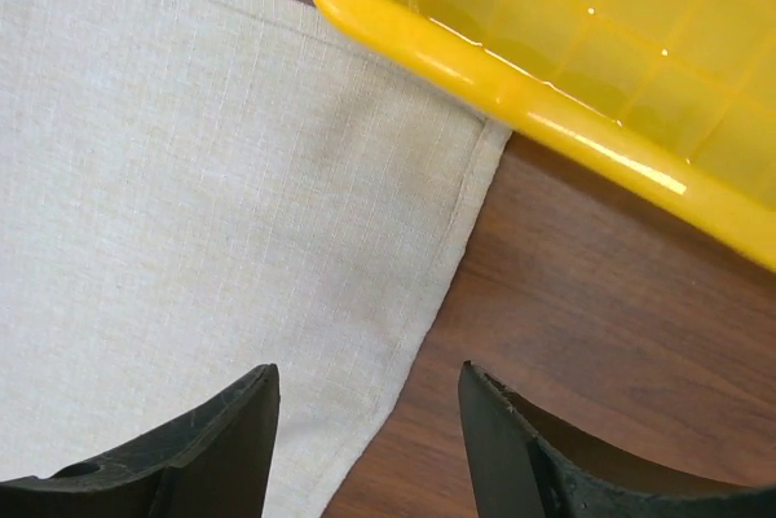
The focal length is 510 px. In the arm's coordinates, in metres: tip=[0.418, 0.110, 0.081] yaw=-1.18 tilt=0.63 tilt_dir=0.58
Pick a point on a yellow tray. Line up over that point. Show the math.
Yellow tray: pixel (651, 88)
Going straight down, the gripper lands at: (391, 315)
Gap right in the image: about 0.091 m
Gap up in the image: about 0.086 m
Image right, in the arm's axes = (cos(yaw), sin(yaw)) = (cos(-1.18), sin(-1.18)) = (0.381, -0.925)
Image up, in the arm's axes = (-sin(yaw), cos(yaw)) = (0.925, 0.381)
Move = gap right * image right + gap up * image up = 0.091 * (0.381, -0.925) + 0.086 * (0.925, 0.381) = (0.114, -0.051) m
Goal = tip + move = (0.418, 0.110) + (0.114, -0.051) = (0.532, 0.059) m
Distance to move = sqrt(0.114^2 + (-0.051)^2) = 0.125 m
Lined up to begin with (within 0.02 m)? 0.125 >= 0.02, so no
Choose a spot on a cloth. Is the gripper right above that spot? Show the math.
Cloth: pixel (202, 189)
Going straight down, the gripper lands at: (391, 315)
Gap right in the image: about -0.079 m
Gap up in the image: about 0.052 m
Image right, in the arm's axes = (cos(yaw), sin(yaw)) = (cos(-1.18), sin(-1.18)) = (0.381, -0.925)
Image up, in the arm's axes = (-sin(yaw), cos(yaw)) = (0.925, 0.381)
Move = gap right * image right + gap up * image up = -0.079 * (0.381, -0.925) + 0.052 * (0.925, 0.381) = (0.018, 0.093) m
Goal = tip + move = (0.418, 0.110) + (0.018, 0.093) = (0.436, 0.203) m
Distance to move = sqrt(0.018^2 + 0.093^2) = 0.095 m
Lined up (within 0.02 m)? 0.095 >= 0.02, so no
